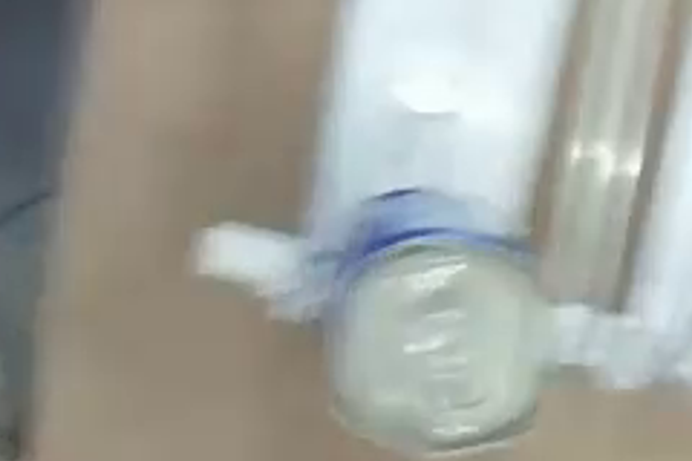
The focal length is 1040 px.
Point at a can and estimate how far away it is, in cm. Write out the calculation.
Pixel: (439, 321)
Endpoints: (329, 300), (550, 355)
Apparent size = √((550 − 329)² + (355 − 300)²) = 228 px
Real size ≈ 5.2 cm
Depth = focal length × real size / apparent size = 1040 × 5.2 / 228 = 23.7 cm
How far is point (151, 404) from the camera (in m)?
0.386
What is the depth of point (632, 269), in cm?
36.2
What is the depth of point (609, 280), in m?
0.364
